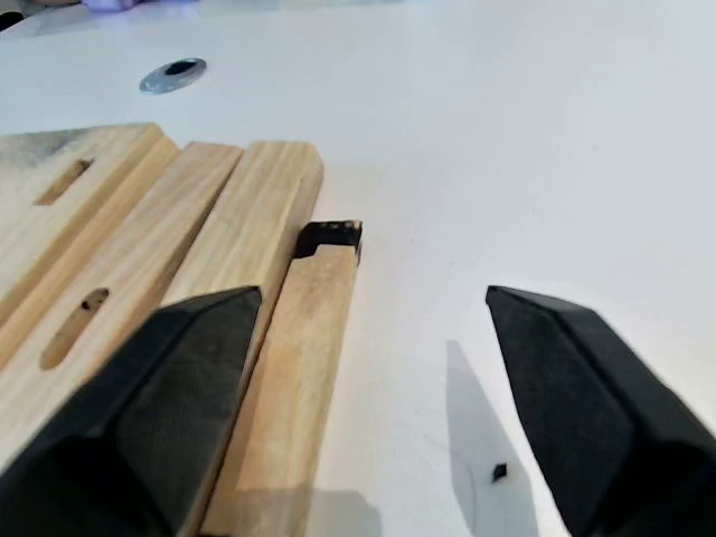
Camera-wise, the spot at pixel (380, 411) or the spot at pixel (85, 195), which is closer?
spot at pixel (380, 411)
Camera-wise, the spot at pixel (383, 512) or the spot at pixel (316, 301), which is closer?
spot at pixel (383, 512)
Camera-wise, the spot at pixel (378, 262) or the short dark-tipped crossbar at (300, 370), which is closer?
short dark-tipped crossbar at (300, 370)
Find the depth of the spot at pixel (677, 352). In cm, please.
10.7
distance camera the spot at pixel (304, 454)
In cm, please.
9.7
Estimate the true distance between the spot at pixel (677, 352) and the short dark-tipped crossbar at (300, 370). In cm, please.
12.0
